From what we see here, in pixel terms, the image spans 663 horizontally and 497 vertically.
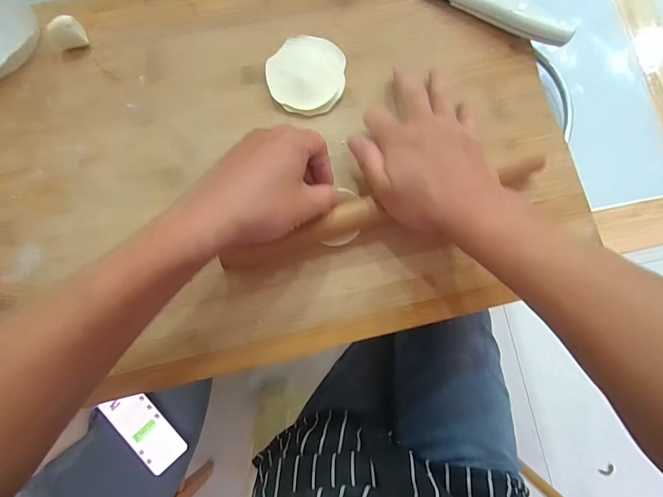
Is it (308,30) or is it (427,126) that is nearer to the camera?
(427,126)

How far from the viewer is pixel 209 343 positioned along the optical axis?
12.24 inches

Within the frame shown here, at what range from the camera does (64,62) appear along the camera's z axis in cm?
35.3

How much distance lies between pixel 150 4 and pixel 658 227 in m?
0.561

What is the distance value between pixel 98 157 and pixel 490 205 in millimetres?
346

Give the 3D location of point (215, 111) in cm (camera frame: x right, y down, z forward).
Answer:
(-11.3, -13.4, 35.1)

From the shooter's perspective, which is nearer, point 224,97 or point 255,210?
point 255,210

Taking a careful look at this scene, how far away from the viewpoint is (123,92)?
0.347m

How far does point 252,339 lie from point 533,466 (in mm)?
1117

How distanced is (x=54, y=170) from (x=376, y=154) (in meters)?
0.295

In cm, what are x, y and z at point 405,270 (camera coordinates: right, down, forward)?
(6.7, 2.0, 32.6)

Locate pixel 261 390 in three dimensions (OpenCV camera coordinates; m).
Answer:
(-0.206, 0.417, 1.053)

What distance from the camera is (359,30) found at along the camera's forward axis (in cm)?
36.7

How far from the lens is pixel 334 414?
472 millimetres

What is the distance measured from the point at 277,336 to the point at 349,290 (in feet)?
0.246

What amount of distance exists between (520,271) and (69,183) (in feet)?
1.257

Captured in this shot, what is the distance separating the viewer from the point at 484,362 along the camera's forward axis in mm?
430

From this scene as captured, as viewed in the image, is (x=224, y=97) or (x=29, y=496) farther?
(x=29, y=496)

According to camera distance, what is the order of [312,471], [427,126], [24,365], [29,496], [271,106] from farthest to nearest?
[29,496] > [312,471] > [271,106] > [427,126] > [24,365]

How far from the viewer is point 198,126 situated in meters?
0.349

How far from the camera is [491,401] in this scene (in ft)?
1.386

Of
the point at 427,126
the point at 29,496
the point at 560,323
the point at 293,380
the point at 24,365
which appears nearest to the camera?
the point at 24,365

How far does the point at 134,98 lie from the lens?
34.8cm
